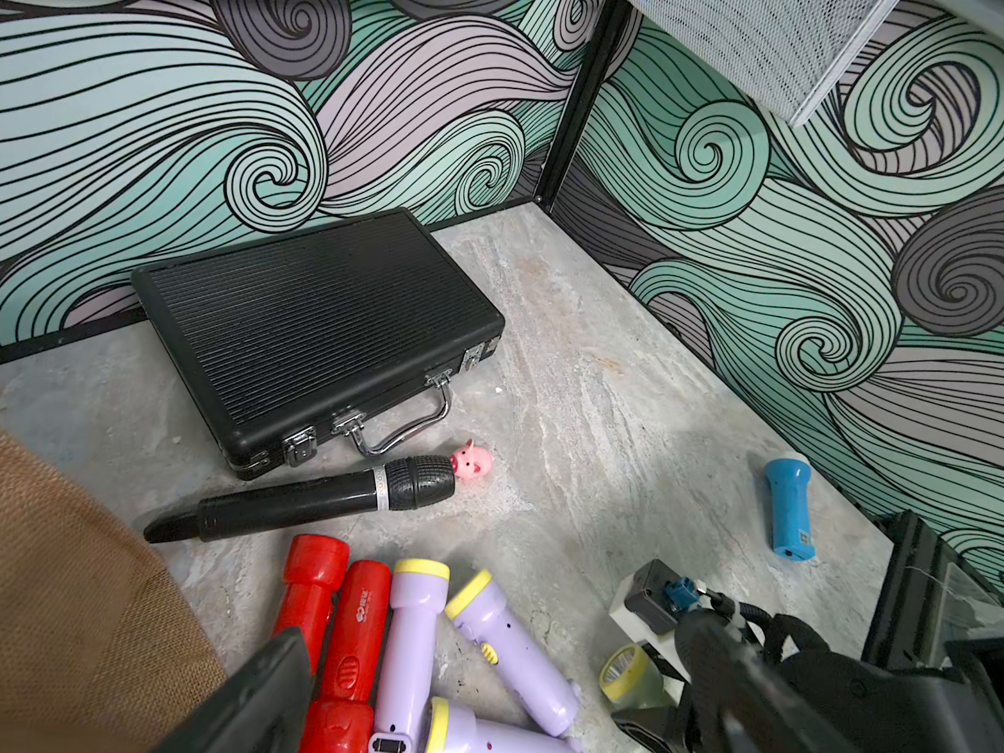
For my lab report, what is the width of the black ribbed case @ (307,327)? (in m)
0.204 m
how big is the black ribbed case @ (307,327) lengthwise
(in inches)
11.3 in
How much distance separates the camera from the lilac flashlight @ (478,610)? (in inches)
13.2 in
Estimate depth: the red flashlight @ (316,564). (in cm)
32.3 cm
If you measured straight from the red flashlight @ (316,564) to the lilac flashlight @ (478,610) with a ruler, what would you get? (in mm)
127 mm
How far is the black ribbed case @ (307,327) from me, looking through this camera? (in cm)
40.1 cm
